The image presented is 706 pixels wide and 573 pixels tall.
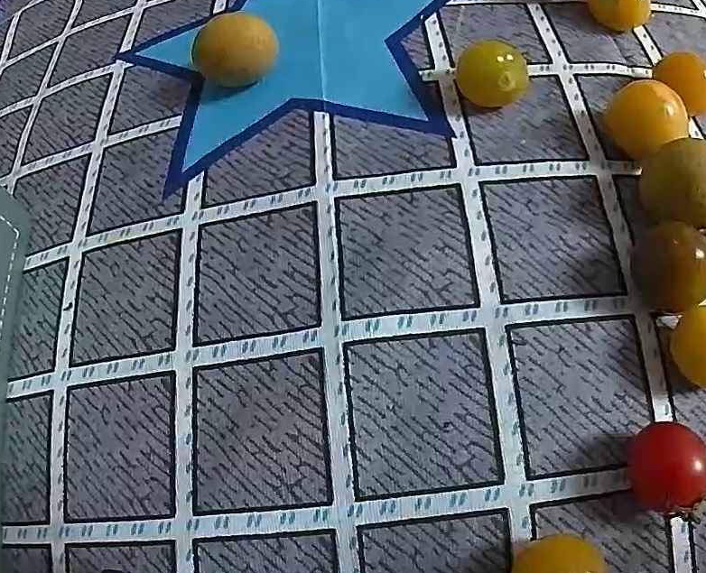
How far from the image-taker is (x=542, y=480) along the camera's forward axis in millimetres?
104

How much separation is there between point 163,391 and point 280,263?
1.60 inches

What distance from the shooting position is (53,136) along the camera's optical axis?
0.17m

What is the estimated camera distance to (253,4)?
0.612 ft

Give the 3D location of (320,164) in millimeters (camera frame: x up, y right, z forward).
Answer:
(33, -8, 145)

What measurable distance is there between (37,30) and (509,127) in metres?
0.21

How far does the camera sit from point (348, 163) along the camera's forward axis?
14.4cm

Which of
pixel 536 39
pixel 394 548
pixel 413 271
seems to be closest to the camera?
pixel 394 548

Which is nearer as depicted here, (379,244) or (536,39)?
(379,244)

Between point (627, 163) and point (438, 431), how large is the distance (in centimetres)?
9.1

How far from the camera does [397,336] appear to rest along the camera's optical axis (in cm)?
12.1

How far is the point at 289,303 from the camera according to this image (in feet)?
0.42

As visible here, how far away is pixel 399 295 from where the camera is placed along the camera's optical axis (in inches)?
4.93

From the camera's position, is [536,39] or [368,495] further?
[536,39]

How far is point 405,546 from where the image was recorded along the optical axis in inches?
3.99

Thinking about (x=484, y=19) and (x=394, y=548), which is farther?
(x=484, y=19)

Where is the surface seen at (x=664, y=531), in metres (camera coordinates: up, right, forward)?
(-0.048, 0.066, 0.095)

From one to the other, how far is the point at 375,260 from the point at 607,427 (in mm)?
64

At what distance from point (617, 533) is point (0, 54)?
0.29 m

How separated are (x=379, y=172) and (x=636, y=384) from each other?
80 millimetres

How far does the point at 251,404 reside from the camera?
11.9 centimetres

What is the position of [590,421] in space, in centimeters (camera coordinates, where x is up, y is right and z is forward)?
(-2.7, 5.0, 10.8)

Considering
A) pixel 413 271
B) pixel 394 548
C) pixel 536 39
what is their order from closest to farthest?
pixel 394 548, pixel 413 271, pixel 536 39
